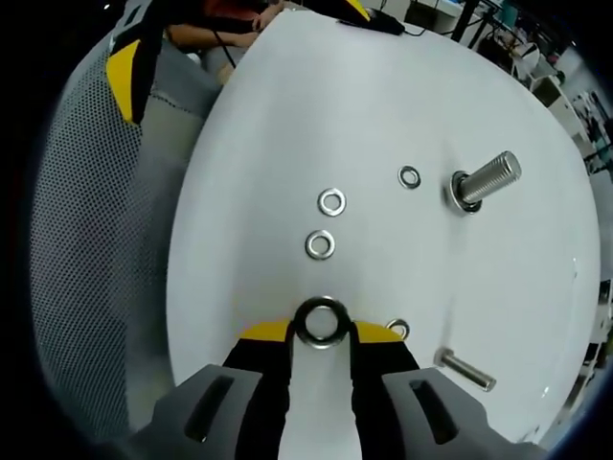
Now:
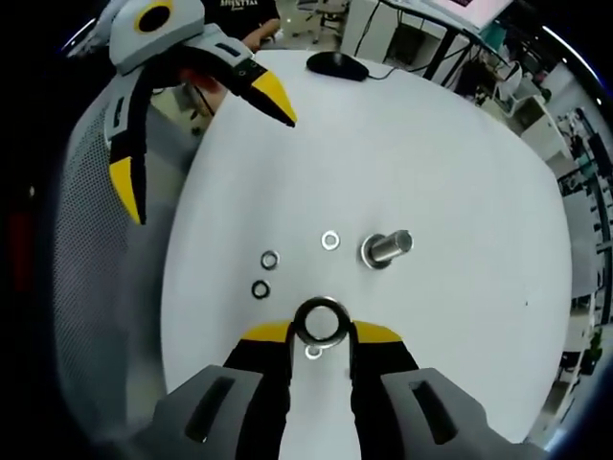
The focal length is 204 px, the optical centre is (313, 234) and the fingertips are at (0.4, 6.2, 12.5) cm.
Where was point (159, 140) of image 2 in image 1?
[174, 77]
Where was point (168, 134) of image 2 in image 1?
[185, 72]
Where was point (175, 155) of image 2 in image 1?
[193, 97]
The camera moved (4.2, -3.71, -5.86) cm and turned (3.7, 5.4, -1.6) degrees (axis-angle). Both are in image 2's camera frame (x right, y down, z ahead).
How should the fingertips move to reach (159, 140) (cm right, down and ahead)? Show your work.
Match in image 1: (174, 77)
Lens distortion: too large to triangulate
Depth by eye ≈ 17.4 cm
Right of the camera ≈ -18.7 cm
Down from the camera ≈ -11.5 cm
Offset = (right, down, depth) − fingertips = (-18.7, -11.5, 17.4) − (0.4, 6.2, 12.5) = (-19.1, -17.7, 4.9) cm
Between the fingers? no
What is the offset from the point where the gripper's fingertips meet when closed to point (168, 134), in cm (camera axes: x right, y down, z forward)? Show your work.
Match in image 1: (185, 72)
Lens distortion: too large to triangulate
Depth by eye ≈ 17.9 cm
Right of the camera ≈ -17.8 cm
Down from the camera ≈ -12.3 cm
Offset = (right, down, depth) − fingertips = (-17.8, -12.3, 17.9) − (0.4, 6.2, 12.5) = (-18.2, -18.5, 5.4) cm
Between the fingers? no
